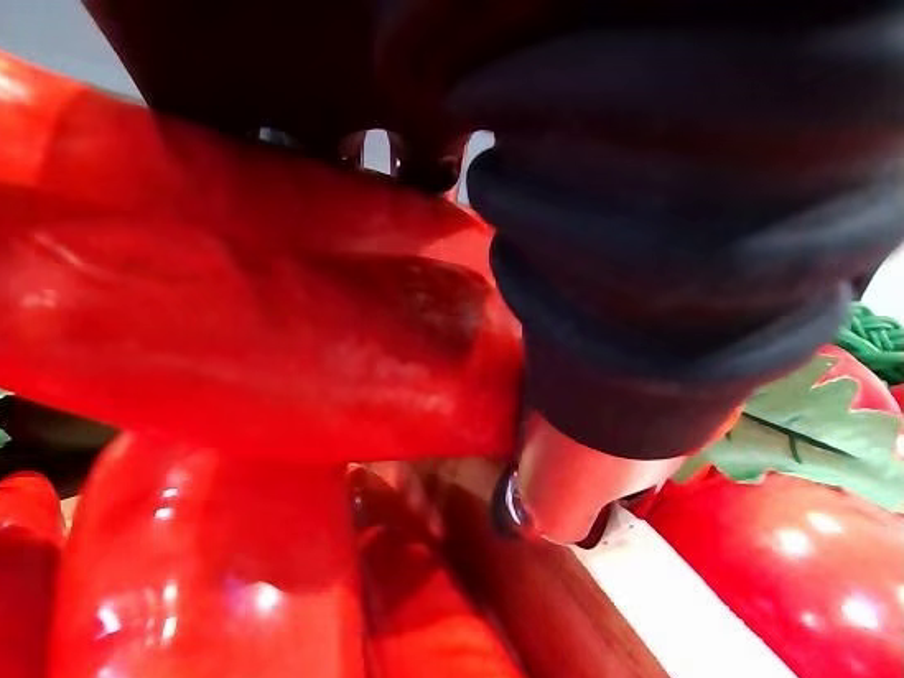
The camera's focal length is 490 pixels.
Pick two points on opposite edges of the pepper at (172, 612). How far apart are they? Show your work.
True span ≈ 5.4 cm
Edge pixels: (56, 612), (359, 612)
Span in pixels = 359 − 56 = 303 px
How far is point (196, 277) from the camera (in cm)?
8.2
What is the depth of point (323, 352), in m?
0.088
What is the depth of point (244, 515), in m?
0.087
